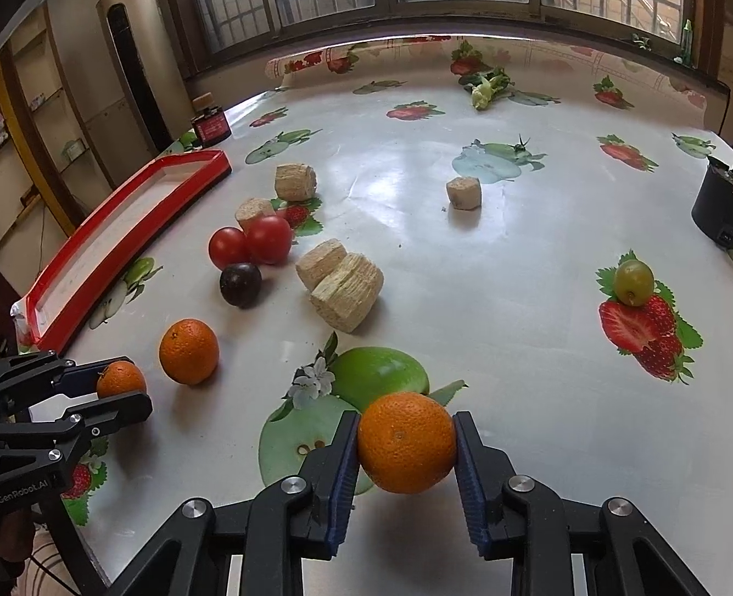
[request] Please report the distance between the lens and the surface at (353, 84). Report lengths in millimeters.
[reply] Roughly 570 millimeters from the viewpoint.
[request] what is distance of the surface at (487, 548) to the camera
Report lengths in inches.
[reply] Roughly 2.2 inches.
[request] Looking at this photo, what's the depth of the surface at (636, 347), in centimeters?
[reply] Close to 13.6 centimeters.
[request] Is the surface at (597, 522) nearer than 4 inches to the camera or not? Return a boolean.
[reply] True
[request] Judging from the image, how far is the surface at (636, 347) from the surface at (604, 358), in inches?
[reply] roughly 0.9 inches
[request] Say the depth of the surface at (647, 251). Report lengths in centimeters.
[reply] The camera is 17.7 centimeters from the surface at (647, 251).
